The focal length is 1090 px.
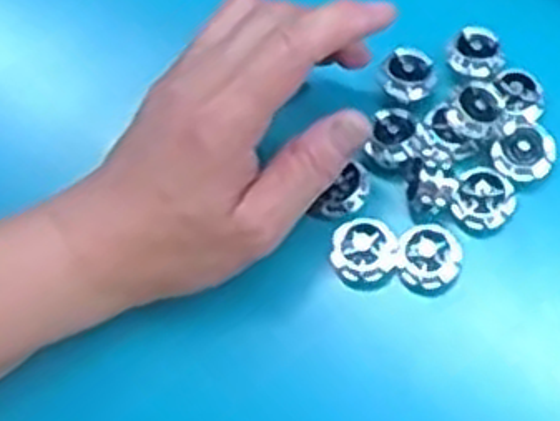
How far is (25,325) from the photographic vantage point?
1.415 feet

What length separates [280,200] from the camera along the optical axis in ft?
1.349

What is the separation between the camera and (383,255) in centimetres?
43.5

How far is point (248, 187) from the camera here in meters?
0.412

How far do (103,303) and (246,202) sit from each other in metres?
0.069

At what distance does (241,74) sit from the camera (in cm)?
39.9

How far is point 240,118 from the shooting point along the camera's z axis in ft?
1.301

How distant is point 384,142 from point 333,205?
34mm

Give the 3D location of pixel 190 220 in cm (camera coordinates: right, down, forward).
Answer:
(-3.2, 0.3, 40.6)

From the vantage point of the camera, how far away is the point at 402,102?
17.98 inches

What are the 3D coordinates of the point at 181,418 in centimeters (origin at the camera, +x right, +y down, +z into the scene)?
(-4.0, 8.7, 47.6)

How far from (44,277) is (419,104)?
0.537 ft

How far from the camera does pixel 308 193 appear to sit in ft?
1.364

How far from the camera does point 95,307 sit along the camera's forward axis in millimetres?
431

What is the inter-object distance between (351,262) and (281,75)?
0.281ft

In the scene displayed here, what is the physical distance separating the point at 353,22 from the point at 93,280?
136mm

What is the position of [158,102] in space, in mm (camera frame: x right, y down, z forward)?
(-45, -41, 423)

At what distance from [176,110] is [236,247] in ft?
0.181
